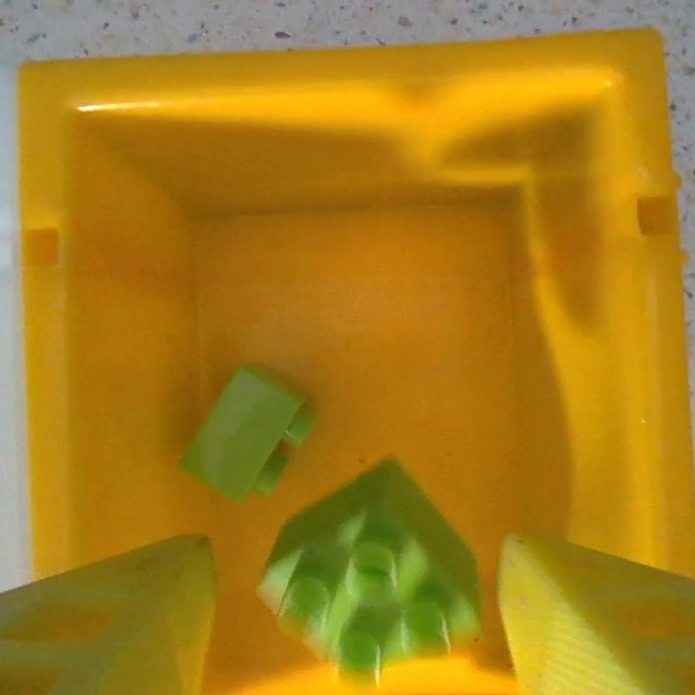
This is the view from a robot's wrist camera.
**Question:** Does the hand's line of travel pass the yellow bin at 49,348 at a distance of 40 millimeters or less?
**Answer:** nope

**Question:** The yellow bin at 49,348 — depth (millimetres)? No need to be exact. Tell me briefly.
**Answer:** Around 102 millimeters.

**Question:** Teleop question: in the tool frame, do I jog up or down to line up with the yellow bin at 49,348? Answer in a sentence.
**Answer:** Shift up.

